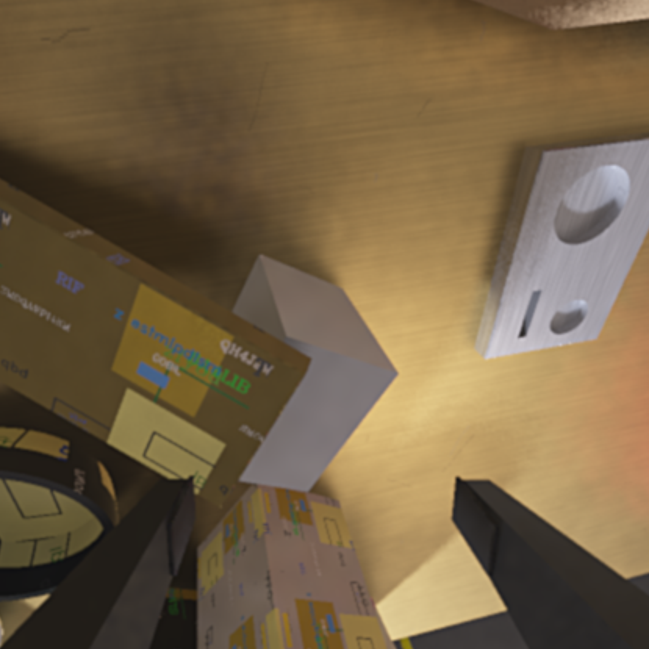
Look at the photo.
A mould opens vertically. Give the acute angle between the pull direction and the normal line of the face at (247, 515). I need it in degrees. 90°
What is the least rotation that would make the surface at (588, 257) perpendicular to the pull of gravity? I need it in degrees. 0°
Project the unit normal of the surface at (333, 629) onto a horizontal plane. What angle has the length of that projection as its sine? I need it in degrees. 90°
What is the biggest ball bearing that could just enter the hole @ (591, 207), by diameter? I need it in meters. 0.030 meters
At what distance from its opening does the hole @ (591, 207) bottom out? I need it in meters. 0.005 meters
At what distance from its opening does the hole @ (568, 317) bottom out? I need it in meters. 0.004 meters
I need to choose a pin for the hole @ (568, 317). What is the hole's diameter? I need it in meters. 0.019 meters
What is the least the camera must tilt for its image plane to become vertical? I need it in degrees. 54°
